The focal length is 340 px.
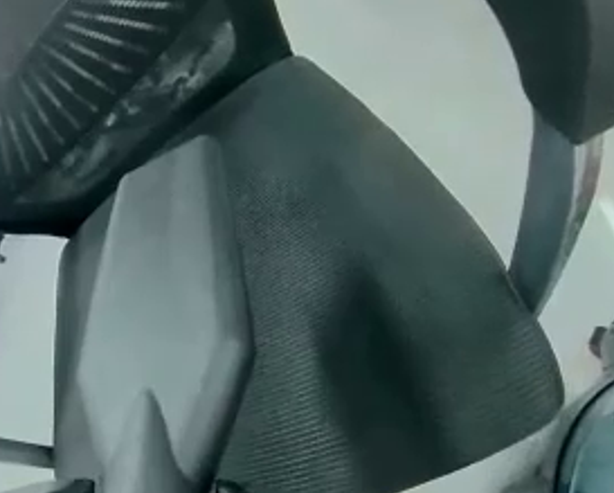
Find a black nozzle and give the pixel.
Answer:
[151, 413]

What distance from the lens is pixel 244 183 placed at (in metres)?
0.35

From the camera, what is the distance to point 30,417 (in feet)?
3.46

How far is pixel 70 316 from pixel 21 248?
7.105ft

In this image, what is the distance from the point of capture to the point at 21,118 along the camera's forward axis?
32.0cm

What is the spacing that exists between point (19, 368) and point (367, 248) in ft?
6.16

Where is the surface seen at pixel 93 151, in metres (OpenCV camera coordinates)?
(-0.266, -0.139, 0.392)

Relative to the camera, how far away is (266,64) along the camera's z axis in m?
0.42

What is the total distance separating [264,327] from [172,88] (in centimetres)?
30.5

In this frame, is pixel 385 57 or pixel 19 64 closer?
pixel 19 64

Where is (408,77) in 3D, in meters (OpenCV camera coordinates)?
(0.349, -0.537, 1.160)

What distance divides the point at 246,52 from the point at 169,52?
8.8 cm

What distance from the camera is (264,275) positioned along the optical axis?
295mm

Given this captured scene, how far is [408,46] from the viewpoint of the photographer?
115.9 centimetres

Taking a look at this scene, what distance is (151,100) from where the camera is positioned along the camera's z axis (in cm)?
38.3

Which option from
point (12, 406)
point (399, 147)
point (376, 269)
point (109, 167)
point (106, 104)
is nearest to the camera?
point (376, 269)

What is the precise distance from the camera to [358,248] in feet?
0.91

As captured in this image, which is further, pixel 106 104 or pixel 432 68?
pixel 432 68
